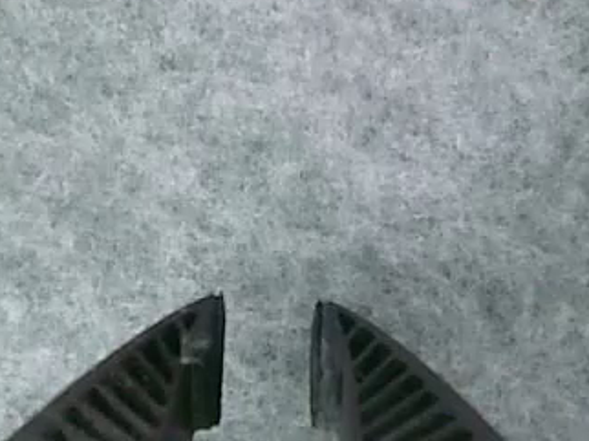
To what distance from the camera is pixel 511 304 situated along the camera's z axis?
0.149m

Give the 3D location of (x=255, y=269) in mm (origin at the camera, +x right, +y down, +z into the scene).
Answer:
(-7, 9, 150)

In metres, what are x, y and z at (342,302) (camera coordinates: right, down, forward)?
(0.009, 0.015, 0.149)

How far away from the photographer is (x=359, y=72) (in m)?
0.156

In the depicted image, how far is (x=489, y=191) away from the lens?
0.500 ft

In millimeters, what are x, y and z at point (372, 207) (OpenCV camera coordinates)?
(14, -2, 152)

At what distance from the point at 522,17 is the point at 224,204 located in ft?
0.223

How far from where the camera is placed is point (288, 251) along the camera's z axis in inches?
5.93

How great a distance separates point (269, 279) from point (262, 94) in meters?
0.035

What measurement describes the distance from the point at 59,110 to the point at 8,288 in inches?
1.33

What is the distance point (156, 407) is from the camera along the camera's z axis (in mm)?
104

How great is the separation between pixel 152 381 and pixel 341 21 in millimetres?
81

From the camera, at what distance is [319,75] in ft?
0.512

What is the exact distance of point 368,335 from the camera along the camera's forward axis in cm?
12.6

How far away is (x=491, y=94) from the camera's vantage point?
155 millimetres

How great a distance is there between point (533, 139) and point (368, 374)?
0.061 meters

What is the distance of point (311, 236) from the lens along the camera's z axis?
0.151m
